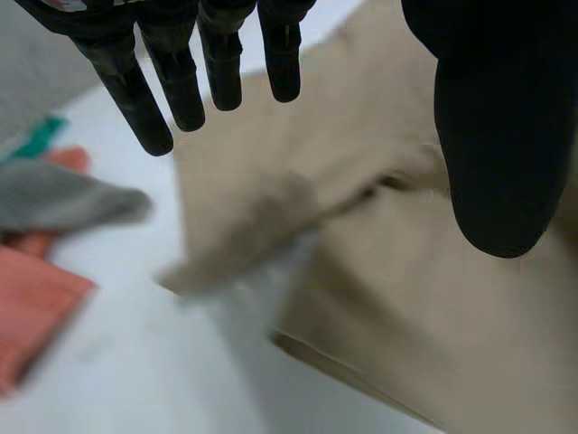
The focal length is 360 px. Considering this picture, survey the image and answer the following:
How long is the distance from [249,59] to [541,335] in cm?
46.5

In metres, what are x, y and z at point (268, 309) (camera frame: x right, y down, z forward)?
(-0.015, 0.064, 0.252)

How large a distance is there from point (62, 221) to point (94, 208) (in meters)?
0.034

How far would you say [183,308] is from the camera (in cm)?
27.1

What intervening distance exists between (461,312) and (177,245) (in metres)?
0.229

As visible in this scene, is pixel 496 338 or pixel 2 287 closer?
pixel 496 338

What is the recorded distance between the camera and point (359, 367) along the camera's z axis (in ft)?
0.681

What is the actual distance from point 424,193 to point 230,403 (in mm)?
200

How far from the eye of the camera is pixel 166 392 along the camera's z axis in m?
0.236

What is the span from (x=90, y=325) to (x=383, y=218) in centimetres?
24.6

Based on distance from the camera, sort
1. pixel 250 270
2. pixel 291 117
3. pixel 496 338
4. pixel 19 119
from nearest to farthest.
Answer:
pixel 496 338
pixel 250 270
pixel 291 117
pixel 19 119

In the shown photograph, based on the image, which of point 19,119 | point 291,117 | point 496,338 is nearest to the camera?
point 496,338

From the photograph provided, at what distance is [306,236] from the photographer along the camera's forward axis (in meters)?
0.277

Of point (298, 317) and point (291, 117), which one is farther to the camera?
point (291, 117)

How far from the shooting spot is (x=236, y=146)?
373 mm

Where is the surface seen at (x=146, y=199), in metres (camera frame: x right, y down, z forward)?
(-0.144, -0.021, 0.357)

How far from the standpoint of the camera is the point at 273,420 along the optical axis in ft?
0.678

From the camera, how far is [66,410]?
0.246m

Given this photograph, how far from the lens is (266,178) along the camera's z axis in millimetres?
324

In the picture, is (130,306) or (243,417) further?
(130,306)

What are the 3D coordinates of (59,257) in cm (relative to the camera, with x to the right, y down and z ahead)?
(-23.2, 3.7, 35.3)

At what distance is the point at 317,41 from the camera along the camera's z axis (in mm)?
459

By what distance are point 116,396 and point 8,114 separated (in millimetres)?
629
